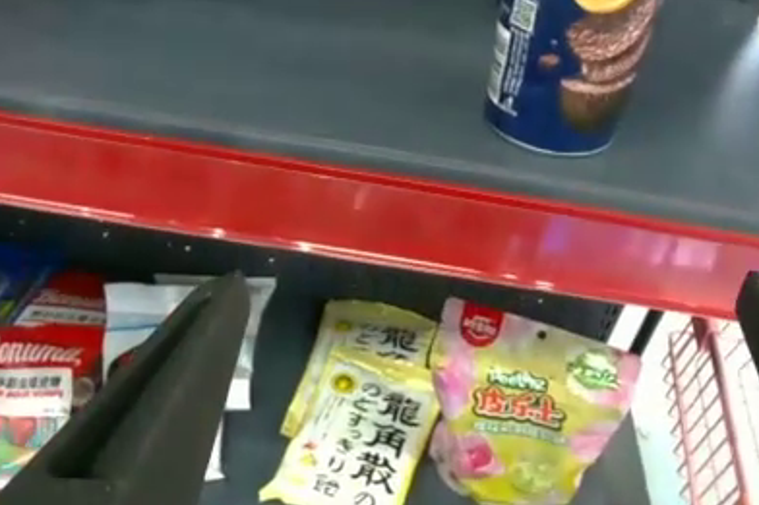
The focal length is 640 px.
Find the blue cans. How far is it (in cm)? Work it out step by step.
Position in the image: (570, 45)
Endpoints: (494, 46), (638, 64)
Size in the image = √((638 - 494)² + (64 - 46)²) = 145 px
Actual size ≈ 6.2 cm
Depth = focal length · actual size / size in the image = 640 · 6.2 / 145 = 27.4 cm
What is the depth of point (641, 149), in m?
0.30
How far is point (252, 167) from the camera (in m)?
0.27
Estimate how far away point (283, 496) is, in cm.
58.6
